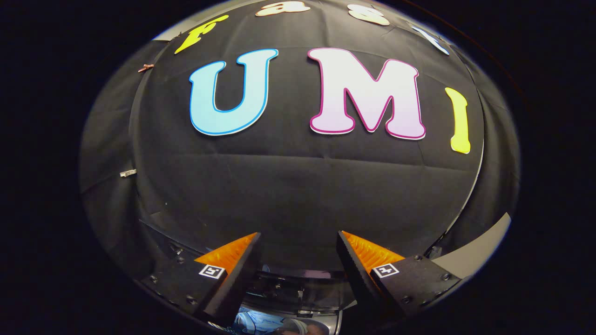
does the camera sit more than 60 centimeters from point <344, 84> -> no
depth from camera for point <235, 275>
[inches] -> The depth is 2.6 inches.
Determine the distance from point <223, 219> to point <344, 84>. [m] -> They're about 0.637 meters apart.
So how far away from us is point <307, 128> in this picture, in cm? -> About 36.9 centimeters.
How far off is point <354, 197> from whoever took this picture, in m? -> 0.418 meters.
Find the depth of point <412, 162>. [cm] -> 36.7 centimeters from the camera.
